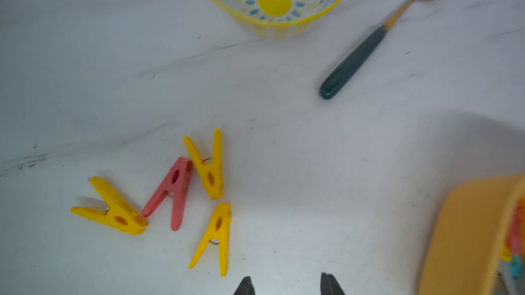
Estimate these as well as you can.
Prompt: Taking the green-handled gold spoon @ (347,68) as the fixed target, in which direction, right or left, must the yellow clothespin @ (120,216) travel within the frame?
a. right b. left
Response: a

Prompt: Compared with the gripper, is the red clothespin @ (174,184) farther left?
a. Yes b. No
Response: a

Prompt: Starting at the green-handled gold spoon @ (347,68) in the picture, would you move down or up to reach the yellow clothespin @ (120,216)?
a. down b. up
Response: a

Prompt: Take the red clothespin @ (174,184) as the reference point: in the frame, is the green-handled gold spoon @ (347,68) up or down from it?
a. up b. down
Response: a

